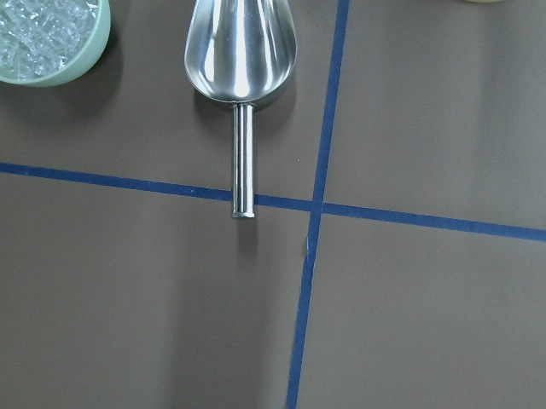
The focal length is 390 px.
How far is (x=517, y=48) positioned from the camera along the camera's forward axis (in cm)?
35.4

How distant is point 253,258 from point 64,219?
0.19 meters

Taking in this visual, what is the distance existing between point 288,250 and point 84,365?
22.5cm

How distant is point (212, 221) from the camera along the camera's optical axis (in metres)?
0.37

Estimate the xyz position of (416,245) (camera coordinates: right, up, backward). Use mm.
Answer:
(128, -38, -354)

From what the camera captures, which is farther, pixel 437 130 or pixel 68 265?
pixel 68 265

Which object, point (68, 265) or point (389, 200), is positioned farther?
point (68, 265)

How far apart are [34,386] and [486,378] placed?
0.42 m

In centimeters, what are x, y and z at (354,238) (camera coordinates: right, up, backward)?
(7.3, -3.2, -35.9)

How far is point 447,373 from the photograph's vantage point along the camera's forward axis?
346mm

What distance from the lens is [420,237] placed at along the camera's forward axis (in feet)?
1.16

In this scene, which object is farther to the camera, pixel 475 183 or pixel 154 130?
pixel 154 130

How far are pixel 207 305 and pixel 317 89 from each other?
0.23m

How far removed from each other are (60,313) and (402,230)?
0.33 meters

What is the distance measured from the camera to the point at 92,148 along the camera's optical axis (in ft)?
1.26

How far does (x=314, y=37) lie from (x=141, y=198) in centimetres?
22.5

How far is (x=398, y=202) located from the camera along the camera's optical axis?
357 mm

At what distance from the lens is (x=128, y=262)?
1.236 ft

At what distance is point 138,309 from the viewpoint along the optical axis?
37.4 centimetres

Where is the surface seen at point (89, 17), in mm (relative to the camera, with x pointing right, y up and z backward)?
(-165, 166, -350)

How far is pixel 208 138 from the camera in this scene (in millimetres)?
376
